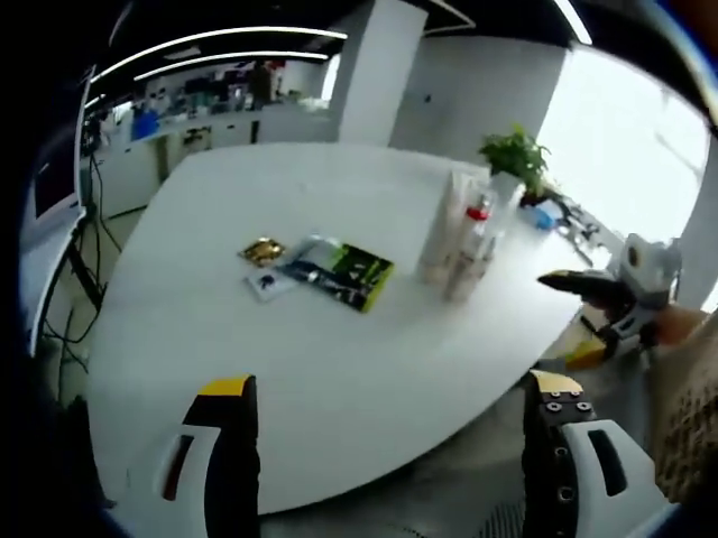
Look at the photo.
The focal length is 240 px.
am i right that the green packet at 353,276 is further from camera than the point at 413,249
Nope.
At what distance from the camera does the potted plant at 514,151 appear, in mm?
816 mm.
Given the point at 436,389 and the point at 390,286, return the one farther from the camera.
The point at 390,286.
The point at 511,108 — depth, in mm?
1797 mm.
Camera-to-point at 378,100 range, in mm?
2257 mm.
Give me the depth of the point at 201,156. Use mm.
654 mm.
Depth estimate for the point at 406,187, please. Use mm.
706 mm.
